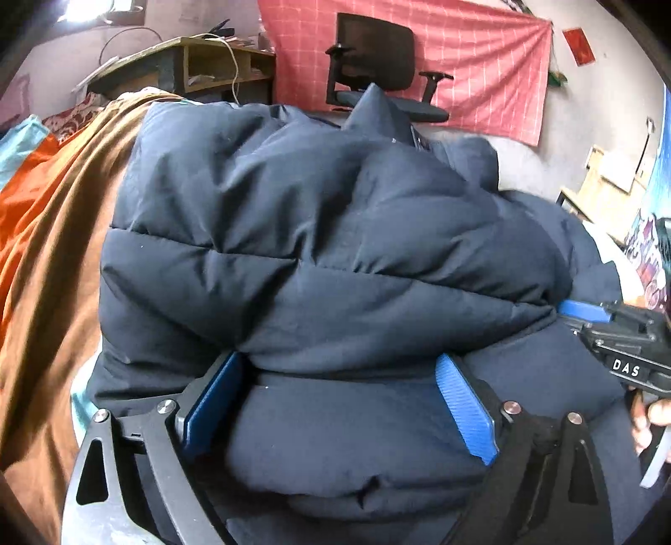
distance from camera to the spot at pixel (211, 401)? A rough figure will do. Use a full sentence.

The camera is separated from the spot at pixel (211, 401) by 80 mm.

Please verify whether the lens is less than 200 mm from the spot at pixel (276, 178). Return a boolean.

True

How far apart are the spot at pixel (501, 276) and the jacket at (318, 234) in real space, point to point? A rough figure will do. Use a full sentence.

The jacket at (318, 234) lies at a distance from the spot at pixel (501, 276) of about 83 mm.

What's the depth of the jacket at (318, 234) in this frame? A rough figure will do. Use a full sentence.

The jacket at (318, 234) appears at a camera distance of 100 mm.

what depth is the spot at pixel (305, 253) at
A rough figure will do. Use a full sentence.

The spot at pixel (305, 253) appears at a camera distance of 99 mm.

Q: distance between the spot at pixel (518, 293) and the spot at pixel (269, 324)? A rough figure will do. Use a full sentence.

The vector from the spot at pixel (518, 293) to the spot at pixel (269, 324) has a length of 116 mm.

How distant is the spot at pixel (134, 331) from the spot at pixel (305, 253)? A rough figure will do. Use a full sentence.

The estimated distance from the spot at pixel (134, 331) to the spot at pixel (305, 253) is 87 mm.

